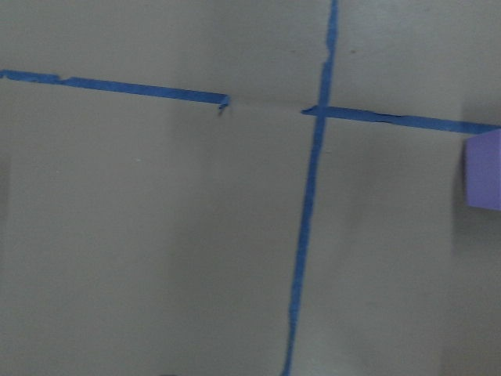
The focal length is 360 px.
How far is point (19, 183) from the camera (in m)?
0.38
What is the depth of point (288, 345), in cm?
34.7
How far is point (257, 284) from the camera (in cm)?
35.0
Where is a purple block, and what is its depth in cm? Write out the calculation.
Position in the image: (482, 146)
Edges: (483, 133), (483, 207)
Apparent size = 207 - 133 = 74 px
True size ≈ 5.9 cm
Distance from the camera = focal length × true size / apparent size = 360 × 5.9 / 74 = 28.7 cm
